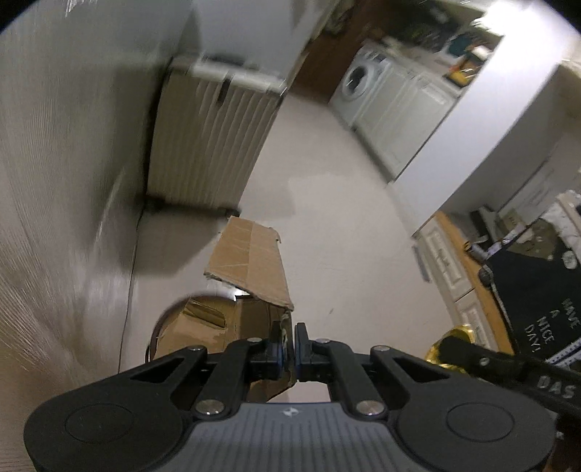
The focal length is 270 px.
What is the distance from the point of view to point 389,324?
41.16 inches

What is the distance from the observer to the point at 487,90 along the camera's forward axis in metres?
0.98

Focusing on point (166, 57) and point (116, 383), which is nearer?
point (116, 383)

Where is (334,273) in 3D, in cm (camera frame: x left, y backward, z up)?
(-18.3, -108.4, -3.3)

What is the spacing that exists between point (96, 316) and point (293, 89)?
2973 mm

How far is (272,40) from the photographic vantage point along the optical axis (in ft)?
2.14

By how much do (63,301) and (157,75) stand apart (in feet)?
1.83

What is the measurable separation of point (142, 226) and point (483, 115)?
1743 millimetres

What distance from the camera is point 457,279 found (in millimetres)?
1238

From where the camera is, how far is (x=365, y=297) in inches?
42.48

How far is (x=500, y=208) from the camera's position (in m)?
1.28

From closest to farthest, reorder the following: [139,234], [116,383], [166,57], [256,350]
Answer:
[116,383] → [256,350] → [166,57] → [139,234]

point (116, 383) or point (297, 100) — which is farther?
point (297, 100)

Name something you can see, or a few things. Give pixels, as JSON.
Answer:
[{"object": "brown cardboard box", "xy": [251, 265]}]

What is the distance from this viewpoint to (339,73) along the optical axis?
8.021ft

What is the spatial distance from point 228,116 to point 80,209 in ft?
1.77

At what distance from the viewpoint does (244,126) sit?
69.9cm

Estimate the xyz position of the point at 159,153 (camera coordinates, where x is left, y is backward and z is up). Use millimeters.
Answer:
(394, -706, 342)
